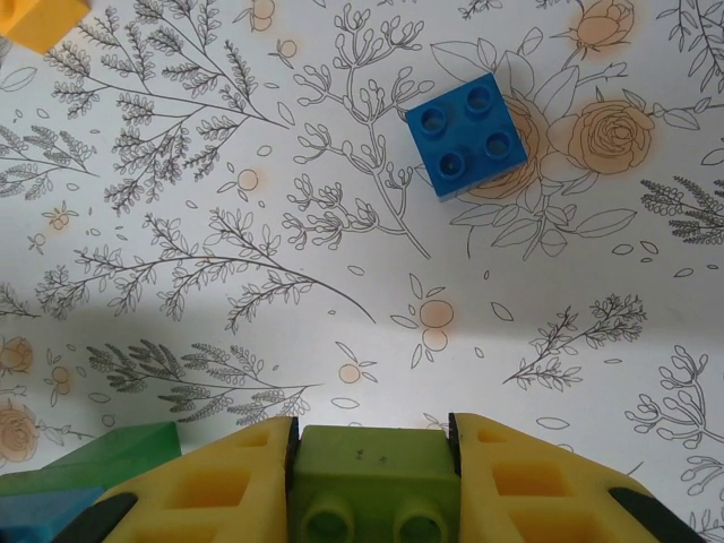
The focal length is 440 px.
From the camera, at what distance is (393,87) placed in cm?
16.9

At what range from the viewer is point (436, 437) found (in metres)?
0.089

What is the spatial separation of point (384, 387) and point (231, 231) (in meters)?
0.090

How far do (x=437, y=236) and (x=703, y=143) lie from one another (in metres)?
0.095

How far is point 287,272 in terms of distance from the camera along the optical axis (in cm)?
18.1

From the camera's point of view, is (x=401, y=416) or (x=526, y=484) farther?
(x=401, y=416)

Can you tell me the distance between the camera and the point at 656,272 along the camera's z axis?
154mm

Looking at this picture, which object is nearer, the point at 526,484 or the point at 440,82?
the point at 526,484

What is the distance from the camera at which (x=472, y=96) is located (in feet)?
0.475

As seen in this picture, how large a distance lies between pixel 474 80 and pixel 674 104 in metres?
0.071

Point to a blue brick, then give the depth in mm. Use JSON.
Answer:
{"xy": [470, 135], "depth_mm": 147}

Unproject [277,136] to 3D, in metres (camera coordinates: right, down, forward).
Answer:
(-0.036, -0.055, 0.179)

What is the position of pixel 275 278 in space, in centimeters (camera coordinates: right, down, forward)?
(-3.7, 0.3, 18.3)

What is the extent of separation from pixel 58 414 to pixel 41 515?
9.7cm

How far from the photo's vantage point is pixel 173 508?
63 mm

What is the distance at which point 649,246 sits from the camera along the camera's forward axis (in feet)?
0.506

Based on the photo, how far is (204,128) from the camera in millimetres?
186

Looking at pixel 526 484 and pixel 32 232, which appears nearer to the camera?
pixel 526 484
